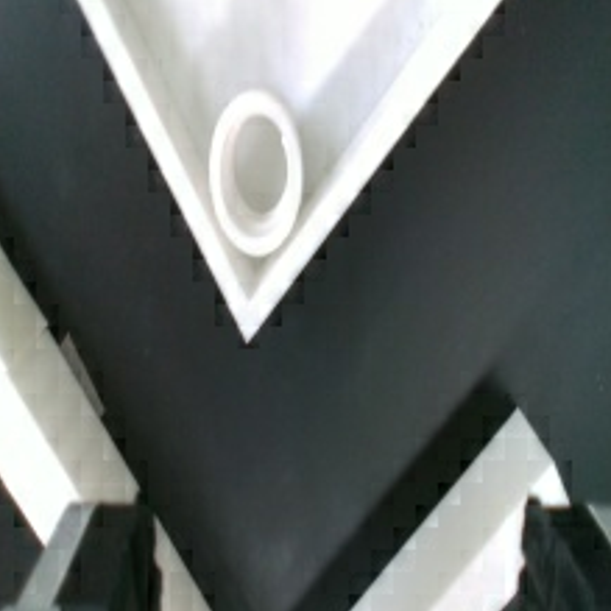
1. 70 mm: is point (32, 18) farther than that from the camera? (Y/N)
Y
2. Who's farther from the camera here, point (4, 562) or point (495, 32)?
point (4, 562)
3. what is distance of point (403, 562) to the camera
Roughly is fine.
200 mm
4. Work out how far point (408, 444) is from the camera's viewpoint. Roughly is fine.
207 mm
